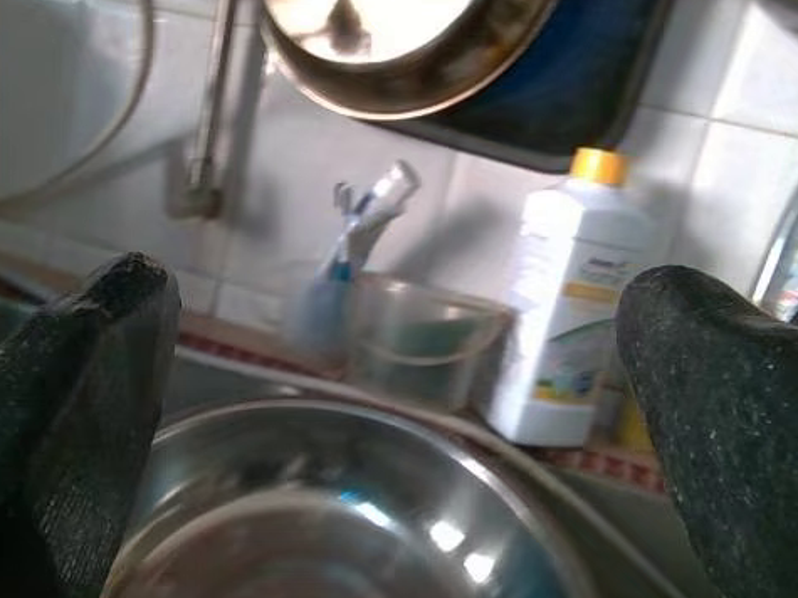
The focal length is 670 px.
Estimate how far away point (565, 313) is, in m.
0.50
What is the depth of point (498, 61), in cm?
51.5
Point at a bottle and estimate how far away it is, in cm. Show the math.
Location: (585, 237)
Edge pixels: (532, 443), (605, 151)
Size in pixels = sqrt((605 - 532)^2 + (443 - 151)^2) = 301 px
Physical size: about 22.9 cm
Depth = focal length * physical size / size in pixels = 670 * 22.9 / 301 = 51.0 cm
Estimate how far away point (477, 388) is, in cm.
54.9
